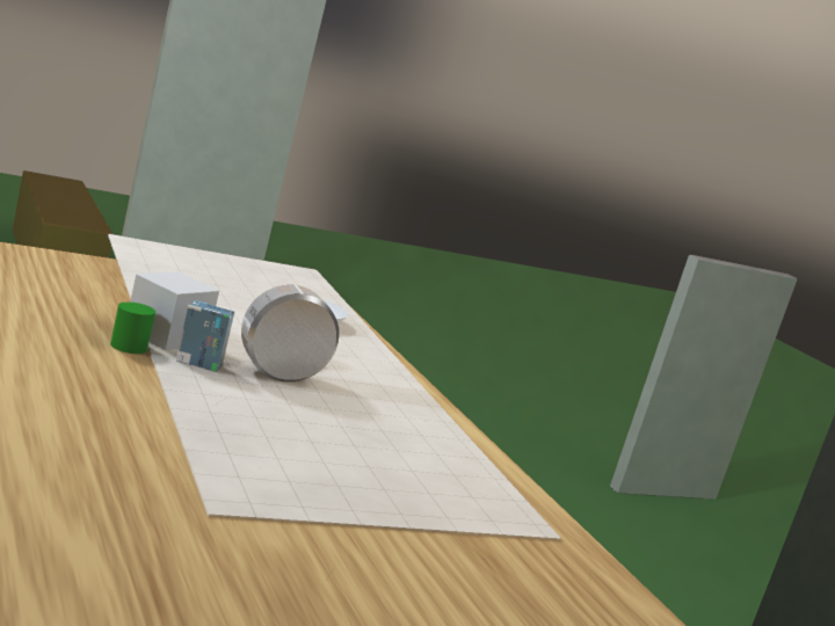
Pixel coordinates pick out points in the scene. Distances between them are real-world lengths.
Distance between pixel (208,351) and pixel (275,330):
62 millimeters
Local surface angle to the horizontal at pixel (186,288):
2 deg
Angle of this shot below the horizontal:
14 deg
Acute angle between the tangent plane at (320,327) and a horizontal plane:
90 deg
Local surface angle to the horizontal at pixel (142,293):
90 deg
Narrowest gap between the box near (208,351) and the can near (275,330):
10 millimeters
